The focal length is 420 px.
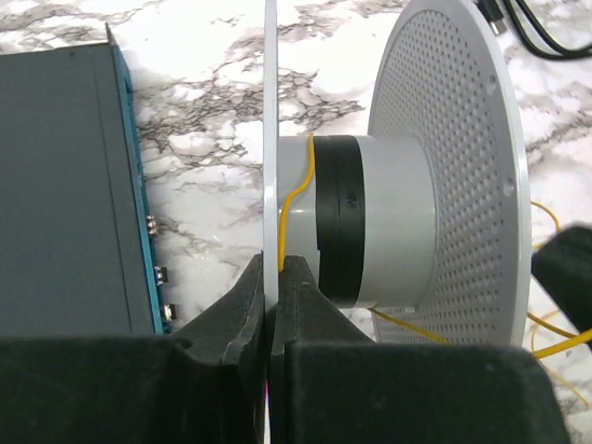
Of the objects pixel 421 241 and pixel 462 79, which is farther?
pixel 421 241

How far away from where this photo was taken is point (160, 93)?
14.92 inches

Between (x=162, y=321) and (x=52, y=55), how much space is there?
224 millimetres

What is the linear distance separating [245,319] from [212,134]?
313 millimetres

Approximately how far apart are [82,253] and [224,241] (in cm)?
11.1

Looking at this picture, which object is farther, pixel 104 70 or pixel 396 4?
pixel 396 4

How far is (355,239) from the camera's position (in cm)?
16.1

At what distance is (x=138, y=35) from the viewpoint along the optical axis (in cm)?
38.5

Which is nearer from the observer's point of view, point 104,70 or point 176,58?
point 104,70

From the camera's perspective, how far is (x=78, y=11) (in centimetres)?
38.1

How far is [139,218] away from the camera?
31.7 centimetres

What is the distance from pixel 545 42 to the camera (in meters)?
0.450

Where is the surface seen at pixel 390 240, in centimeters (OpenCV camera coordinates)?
(3.6, 0.7, 16.0)

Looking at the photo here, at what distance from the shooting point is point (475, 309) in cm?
13.0

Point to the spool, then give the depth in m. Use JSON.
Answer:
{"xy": [396, 220], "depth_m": 0.160}

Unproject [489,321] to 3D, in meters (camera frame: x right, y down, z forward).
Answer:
(0.056, 0.029, 0.122)

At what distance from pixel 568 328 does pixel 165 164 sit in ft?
1.328

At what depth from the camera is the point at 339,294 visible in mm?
170

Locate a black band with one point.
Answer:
(338,214)
